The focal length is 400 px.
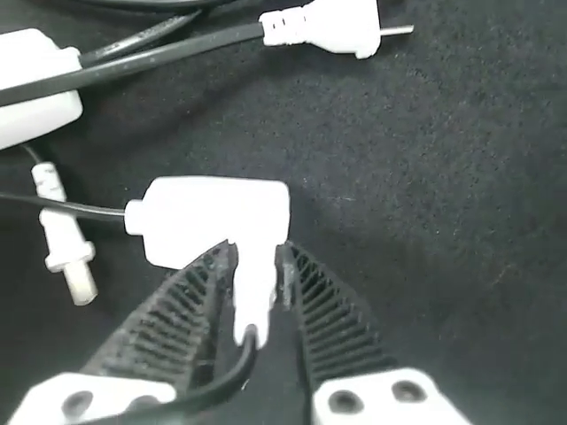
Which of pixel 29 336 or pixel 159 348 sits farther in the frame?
pixel 29 336

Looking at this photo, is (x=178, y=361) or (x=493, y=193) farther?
(x=493, y=193)

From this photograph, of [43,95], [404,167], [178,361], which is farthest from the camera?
[404,167]

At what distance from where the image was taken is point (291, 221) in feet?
0.501

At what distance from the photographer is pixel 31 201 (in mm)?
146

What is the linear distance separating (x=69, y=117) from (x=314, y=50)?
87 mm

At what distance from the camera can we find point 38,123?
0.132m

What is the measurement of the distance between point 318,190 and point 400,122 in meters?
0.038

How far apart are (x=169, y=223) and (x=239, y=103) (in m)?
0.049

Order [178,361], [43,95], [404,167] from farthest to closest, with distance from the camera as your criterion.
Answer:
[404,167] > [43,95] > [178,361]

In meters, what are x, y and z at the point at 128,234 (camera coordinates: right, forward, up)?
(-0.058, 0.154, -0.011)

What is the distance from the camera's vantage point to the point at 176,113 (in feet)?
0.478

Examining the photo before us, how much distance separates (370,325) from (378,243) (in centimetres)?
6.4

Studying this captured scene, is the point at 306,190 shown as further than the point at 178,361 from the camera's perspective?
Yes

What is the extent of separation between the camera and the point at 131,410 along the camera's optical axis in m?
0.071

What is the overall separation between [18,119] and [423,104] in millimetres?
135

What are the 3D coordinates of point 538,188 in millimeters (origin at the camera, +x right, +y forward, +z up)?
(96, 149, 7)

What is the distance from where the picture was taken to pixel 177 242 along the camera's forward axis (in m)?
0.135

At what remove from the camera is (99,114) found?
0.479ft

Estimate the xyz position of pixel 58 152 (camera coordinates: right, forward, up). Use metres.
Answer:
(-0.081, 0.149, 0.020)

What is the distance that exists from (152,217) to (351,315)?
7.4 centimetres

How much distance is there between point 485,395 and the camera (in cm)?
16.5

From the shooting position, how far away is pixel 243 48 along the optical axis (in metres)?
0.141
